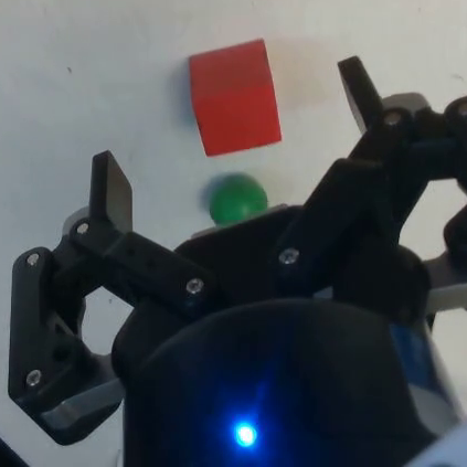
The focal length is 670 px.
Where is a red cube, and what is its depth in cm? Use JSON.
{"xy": [236, 98], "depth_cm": 40.2}
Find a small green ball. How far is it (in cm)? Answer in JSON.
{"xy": [239, 199], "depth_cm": 48.7}
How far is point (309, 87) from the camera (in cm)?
45.5
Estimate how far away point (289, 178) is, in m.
0.513
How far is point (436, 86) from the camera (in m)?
0.454
